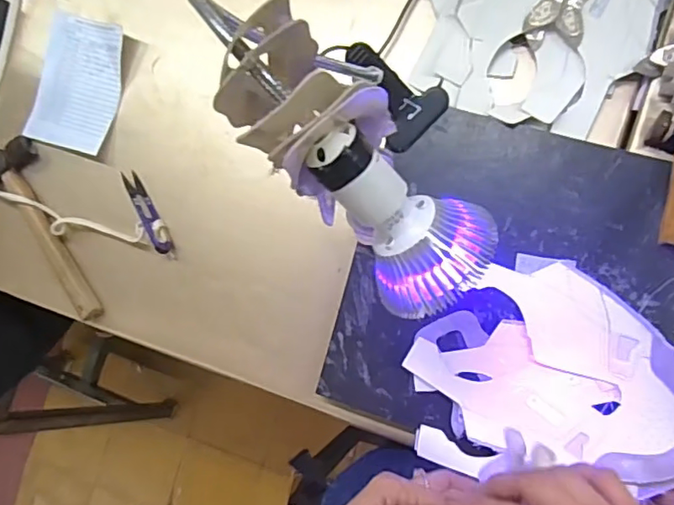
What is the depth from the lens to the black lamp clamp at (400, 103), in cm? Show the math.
Opposite edges: (354, 43), (406, 151)
Physical size across the view ≈ 11.7 cm
Size in the image = √((406 − 354)² + (151 − 43)²) = 120 px
Focal length ≈ 570 px
Distance = focal length × physical size ÷ size in the image = 570 × 11.7 ÷ 120 = 55.6 cm
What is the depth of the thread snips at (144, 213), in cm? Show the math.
Opposite edges: (131, 172), (170, 254)
Physical size across the view ≈ 10.0 cm
Size in the image = √((170 − 131)² + (254 − 172)²) = 91 px
Distance = focal length × physical size ÷ size in the image = 570 × 10.0 ÷ 91 = 62.6 cm
